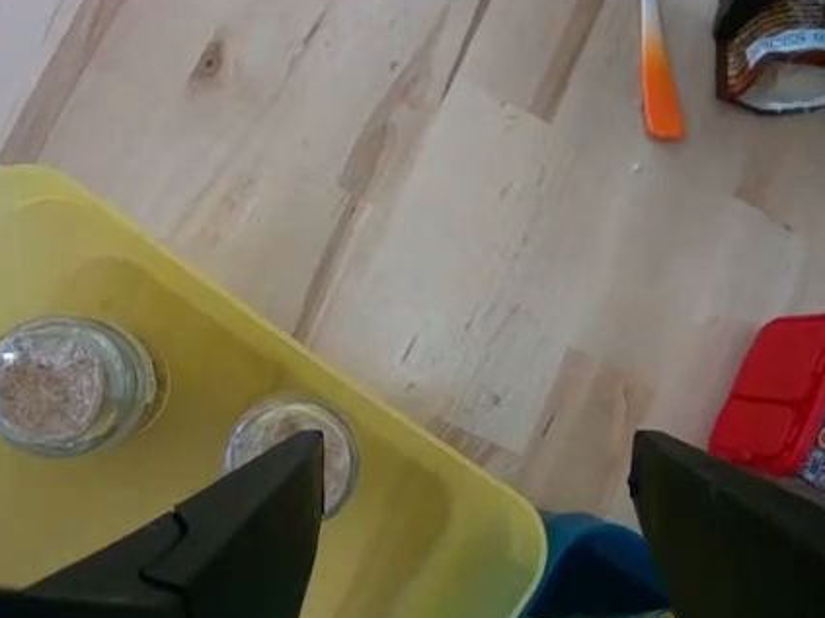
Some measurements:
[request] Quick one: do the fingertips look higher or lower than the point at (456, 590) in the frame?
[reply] In the frame, the fingertips appear higher than the point at (456, 590).
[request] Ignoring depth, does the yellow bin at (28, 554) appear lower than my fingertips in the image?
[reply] Yes.
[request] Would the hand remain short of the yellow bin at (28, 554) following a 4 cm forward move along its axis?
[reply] Yes
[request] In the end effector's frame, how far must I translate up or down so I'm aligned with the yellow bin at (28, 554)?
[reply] Shift 8.5 cm down.
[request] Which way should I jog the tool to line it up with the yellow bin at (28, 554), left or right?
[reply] Looks like left.
